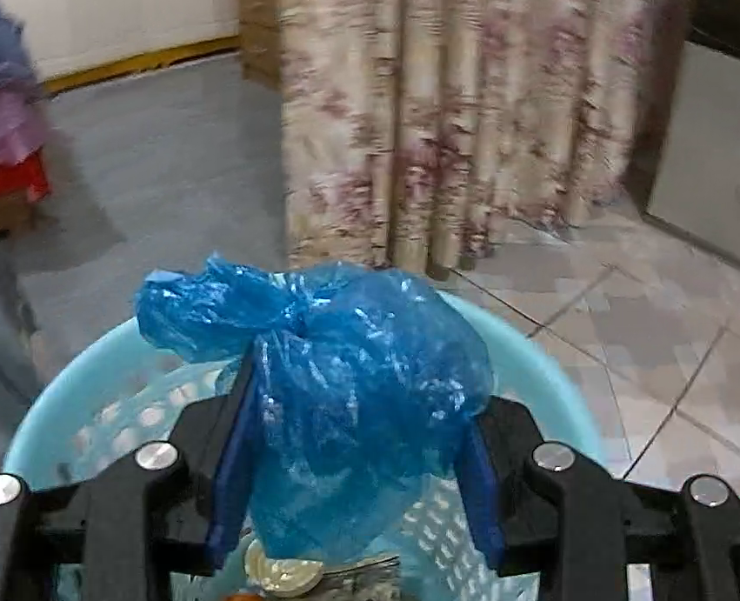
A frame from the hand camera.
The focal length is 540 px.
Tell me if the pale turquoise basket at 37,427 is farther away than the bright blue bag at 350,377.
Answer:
Yep
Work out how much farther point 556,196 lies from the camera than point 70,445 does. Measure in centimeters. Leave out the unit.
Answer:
89.4
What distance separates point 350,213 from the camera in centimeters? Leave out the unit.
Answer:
82.7
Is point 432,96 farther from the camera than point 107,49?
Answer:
Nope
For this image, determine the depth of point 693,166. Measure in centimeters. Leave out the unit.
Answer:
113.5
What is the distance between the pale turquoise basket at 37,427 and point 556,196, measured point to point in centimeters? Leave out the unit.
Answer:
110.5
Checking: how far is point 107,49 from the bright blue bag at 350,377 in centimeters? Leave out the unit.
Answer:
274.2
